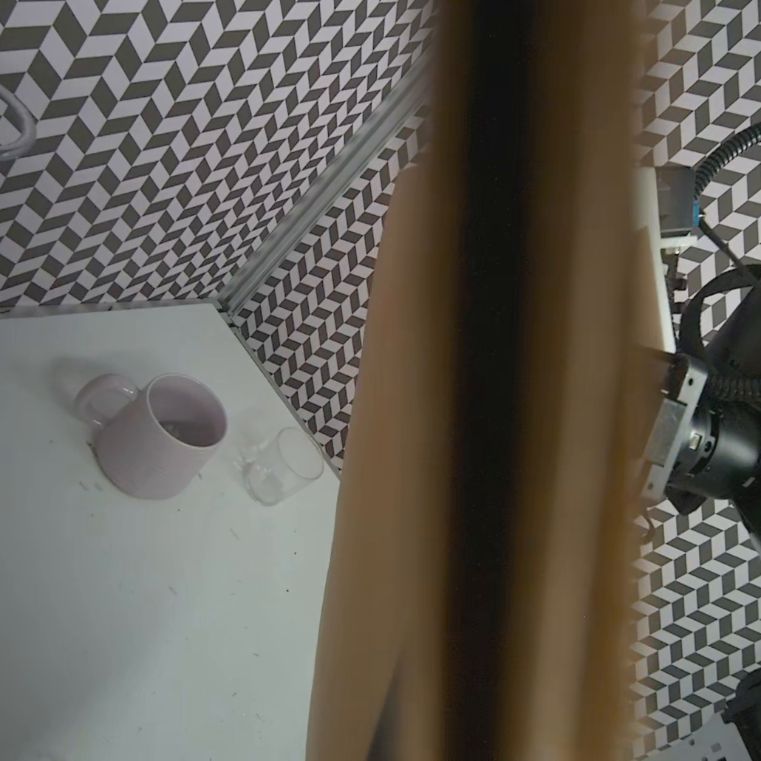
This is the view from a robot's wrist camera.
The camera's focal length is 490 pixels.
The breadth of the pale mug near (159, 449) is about 131 millimeters.
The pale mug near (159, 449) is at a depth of 485 millimeters.
